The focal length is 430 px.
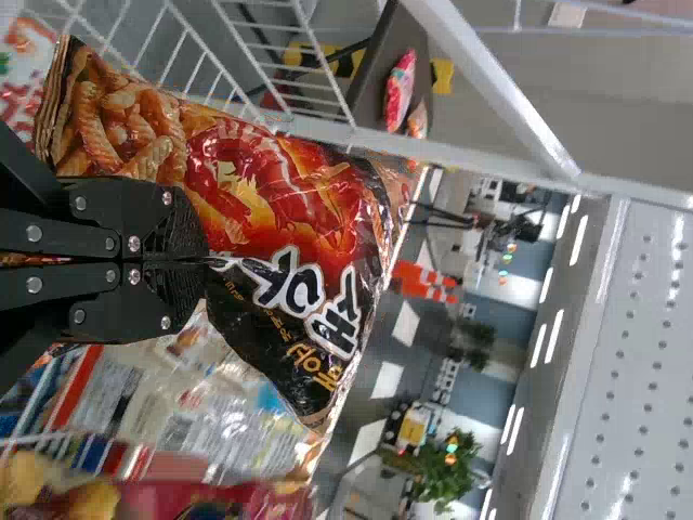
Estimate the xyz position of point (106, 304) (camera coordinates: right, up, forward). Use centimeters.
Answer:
(-6.7, -1.3, 11.6)

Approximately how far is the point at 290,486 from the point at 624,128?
6.143 ft

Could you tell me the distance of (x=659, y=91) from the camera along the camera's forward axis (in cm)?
154.3

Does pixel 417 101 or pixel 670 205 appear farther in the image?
pixel 417 101

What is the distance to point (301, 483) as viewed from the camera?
1.154 ft

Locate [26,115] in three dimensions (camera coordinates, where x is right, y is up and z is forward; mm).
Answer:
(-313, 138, 408)

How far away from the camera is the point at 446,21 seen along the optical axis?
0.805ft

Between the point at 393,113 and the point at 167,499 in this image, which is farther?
the point at 393,113

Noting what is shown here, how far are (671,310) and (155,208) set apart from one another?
35.9cm

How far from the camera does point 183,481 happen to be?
1.096ft

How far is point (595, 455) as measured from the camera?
305mm

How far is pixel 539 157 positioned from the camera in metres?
0.341

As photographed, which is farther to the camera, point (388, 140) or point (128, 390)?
point (388, 140)

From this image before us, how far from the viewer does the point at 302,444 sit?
1.159ft

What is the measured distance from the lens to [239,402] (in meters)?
0.336

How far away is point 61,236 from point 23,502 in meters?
0.298

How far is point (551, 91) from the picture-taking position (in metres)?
1.701

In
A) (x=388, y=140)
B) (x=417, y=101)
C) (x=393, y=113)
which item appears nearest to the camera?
(x=388, y=140)

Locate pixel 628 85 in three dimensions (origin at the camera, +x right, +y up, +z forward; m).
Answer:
(1.030, 0.643, 1.571)

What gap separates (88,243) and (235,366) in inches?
9.57

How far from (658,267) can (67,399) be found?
467 millimetres

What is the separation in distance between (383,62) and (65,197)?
3.869 ft

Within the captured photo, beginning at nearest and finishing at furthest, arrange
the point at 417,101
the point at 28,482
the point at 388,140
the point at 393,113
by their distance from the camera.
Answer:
the point at 28,482 → the point at 388,140 → the point at 393,113 → the point at 417,101
